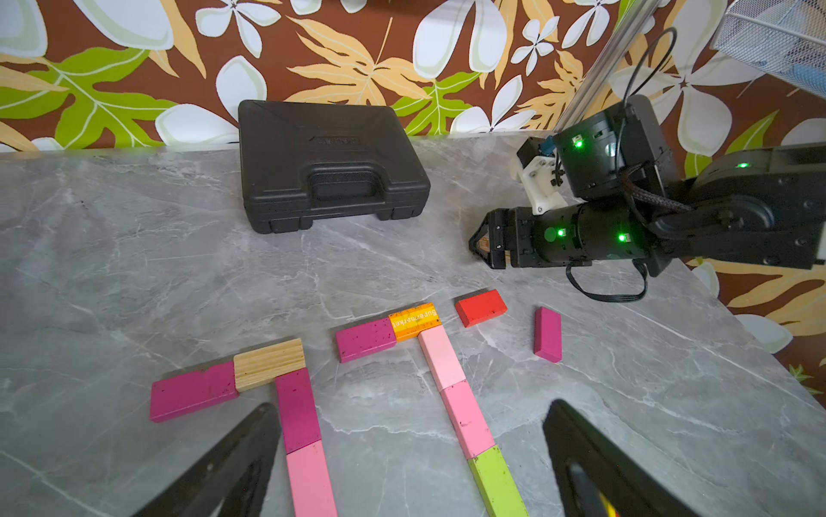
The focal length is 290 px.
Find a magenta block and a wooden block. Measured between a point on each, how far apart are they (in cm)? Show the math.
Magenta block: pixel (190, 392), depth: about 24.4 cm
Wooden block: pixel (271, 361), depth: about 27.2 cm
Difference across the image: about 5.6 cm
Depth difference = 27.2 - 24.4 = 2.8 cm
Distance = sqrt(difference across the image^2 + depth difference^2) = sqrt(5.6^2 + 2.8^2) = 6.3 cm
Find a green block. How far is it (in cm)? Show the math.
Pixel: (491, 474)
Edges: (481, 494), (513, 480)
Size in the image = sqrt((513 - 481)^2 + (494 - 480)^2) = 35 px
Physical size: about 3.2 cm
Depth = focal length * physical size / size in the image = 290 * 3.2 / 35 = 26.5 cm
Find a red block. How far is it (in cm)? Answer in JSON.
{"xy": [480, 307], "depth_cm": 36.1}
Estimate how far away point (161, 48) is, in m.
0.352
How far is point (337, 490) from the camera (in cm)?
24.3
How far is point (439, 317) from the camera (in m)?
0.358
